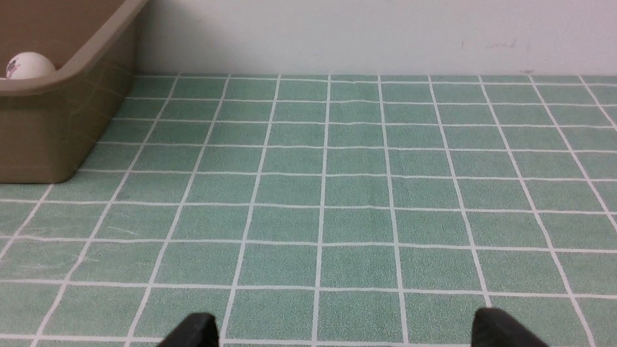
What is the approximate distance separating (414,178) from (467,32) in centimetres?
18.2

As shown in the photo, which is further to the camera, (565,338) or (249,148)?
(249,148)

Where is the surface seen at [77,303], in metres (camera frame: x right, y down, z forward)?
(-0.125, 0.071, 0.323)

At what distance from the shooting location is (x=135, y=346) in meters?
0.297

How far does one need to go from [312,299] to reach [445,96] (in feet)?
0.889

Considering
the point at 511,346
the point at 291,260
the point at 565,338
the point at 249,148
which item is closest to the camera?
the point at 511,346

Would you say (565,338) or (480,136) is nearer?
(565,338)

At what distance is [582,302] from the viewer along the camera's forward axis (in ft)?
1.035

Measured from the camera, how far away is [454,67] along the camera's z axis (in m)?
0.551

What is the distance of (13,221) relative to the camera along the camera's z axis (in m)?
0.385

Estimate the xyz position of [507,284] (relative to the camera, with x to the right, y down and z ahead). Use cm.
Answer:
(11.2, 6.3, 32.8)

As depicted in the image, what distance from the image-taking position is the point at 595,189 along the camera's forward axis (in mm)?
404

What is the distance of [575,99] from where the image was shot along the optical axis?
51.4 cm

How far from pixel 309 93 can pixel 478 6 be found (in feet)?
0.535

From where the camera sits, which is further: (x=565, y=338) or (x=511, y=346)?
(x=565, y=338)

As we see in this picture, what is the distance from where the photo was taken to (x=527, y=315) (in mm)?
309

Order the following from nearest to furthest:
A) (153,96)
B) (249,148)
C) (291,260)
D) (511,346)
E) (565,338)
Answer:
(511,346), (565,338), (291,260), (249,148), (153,96)

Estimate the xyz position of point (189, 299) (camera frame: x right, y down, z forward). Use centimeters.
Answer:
(-6.5, 6.9, 32.3)

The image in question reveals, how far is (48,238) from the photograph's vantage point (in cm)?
37.0

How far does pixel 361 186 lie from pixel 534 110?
0.187 metres

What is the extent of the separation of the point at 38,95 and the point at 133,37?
0.565ft

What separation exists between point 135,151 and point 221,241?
13.5 cm

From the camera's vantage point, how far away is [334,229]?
371mm
